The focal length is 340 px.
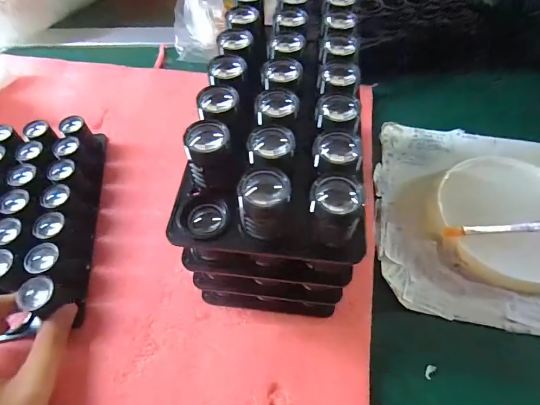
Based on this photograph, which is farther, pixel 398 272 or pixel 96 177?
pixel 96 177

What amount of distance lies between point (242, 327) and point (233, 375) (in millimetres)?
32

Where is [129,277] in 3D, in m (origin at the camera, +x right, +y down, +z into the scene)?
(-0.112, 0.060, 0.267)

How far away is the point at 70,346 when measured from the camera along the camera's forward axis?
236mm

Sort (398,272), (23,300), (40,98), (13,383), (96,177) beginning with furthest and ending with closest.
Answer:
(40,98) → (96,177) → (398,272) → (23,300) → (13,383)

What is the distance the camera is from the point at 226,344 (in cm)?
24.2

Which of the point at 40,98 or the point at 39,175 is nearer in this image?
the point at 39,175

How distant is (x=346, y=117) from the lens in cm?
17.0

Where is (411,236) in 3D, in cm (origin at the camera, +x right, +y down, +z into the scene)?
(12.1, 3.0, 29.1)

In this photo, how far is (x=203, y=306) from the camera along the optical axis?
0.835 feet

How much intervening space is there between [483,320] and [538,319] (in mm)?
40

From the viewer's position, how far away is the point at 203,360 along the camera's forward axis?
0.235 meters

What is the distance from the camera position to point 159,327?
0.247m

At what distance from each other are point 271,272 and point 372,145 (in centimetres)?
20.2

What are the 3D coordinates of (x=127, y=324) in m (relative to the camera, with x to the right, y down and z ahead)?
(-0.106, 0.090, 0.249)

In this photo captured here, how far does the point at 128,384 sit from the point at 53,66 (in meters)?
0.377

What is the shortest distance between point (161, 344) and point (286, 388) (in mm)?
92

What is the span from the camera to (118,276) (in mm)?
267

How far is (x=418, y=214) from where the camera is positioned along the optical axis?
0.995 feet

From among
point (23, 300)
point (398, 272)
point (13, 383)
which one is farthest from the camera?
point (398, 272)

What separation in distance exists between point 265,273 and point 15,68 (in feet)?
1.341

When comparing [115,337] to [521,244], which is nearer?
[115,337]

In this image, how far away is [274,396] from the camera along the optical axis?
0.732ft
